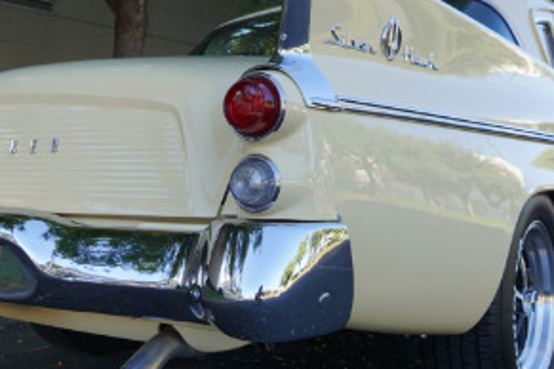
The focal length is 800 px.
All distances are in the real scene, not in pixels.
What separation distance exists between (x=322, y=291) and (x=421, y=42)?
3.01 ft

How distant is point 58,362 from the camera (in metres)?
3.61

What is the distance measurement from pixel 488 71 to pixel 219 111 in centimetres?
108

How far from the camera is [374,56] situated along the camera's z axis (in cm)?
229

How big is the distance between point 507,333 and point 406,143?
31.1 inches

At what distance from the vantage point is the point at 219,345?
6.96ft

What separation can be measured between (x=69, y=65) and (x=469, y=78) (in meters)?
1.31

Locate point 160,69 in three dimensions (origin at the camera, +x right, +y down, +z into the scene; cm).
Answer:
(-35, -35, 239)

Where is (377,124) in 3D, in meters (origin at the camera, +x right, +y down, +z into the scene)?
(0.27, -0.16, 2.21)

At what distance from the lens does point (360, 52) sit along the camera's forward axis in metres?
2.25

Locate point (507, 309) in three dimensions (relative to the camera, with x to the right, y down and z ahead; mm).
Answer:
(747, 406, 2653)

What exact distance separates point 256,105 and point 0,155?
95 cm

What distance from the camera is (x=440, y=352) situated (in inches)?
105

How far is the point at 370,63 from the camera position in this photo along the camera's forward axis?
2263 millimetres

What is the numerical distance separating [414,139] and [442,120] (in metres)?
0.18

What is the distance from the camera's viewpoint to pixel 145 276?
203 cm

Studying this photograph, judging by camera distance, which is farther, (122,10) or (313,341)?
(122,10)

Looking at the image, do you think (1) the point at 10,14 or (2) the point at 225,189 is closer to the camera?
(2) the point at 225,189

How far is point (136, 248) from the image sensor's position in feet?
6.81

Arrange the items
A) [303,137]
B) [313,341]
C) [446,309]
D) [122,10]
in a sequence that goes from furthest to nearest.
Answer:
[122,10] > [313,341] > [446,309] > [303,137]

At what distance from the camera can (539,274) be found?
313 cm

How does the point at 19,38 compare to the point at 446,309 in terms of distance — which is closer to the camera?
the point at 446,309

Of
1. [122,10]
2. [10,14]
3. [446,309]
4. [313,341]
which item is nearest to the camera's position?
[446,309]
